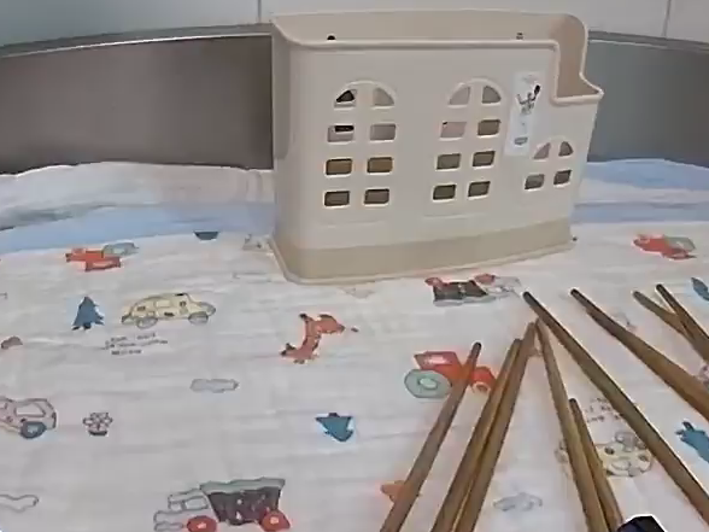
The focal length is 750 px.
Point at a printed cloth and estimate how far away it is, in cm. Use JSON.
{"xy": [10, 501], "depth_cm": 28.8}
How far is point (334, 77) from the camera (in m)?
0.35
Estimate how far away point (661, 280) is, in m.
0.44
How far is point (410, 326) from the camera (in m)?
0.40
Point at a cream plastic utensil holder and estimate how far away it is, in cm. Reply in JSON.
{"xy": [438, 145], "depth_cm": 39.0}
